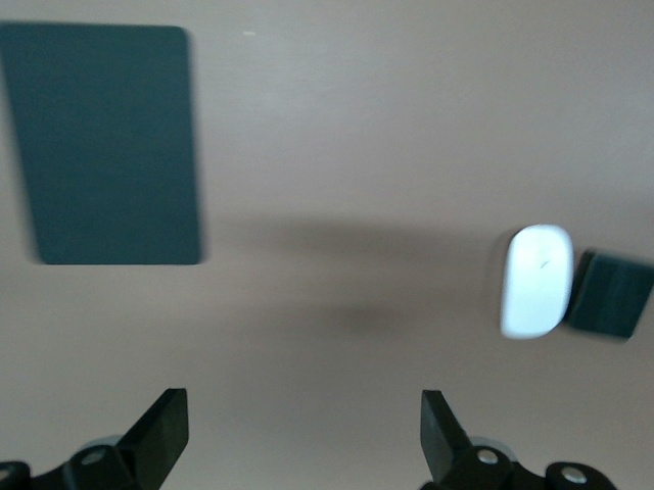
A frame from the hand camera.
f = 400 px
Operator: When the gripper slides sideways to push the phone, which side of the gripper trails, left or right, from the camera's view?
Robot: Left
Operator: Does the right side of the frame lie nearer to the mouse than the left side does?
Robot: Yes
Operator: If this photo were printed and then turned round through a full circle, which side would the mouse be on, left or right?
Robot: Right
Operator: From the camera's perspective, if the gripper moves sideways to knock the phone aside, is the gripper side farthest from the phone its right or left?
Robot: Left
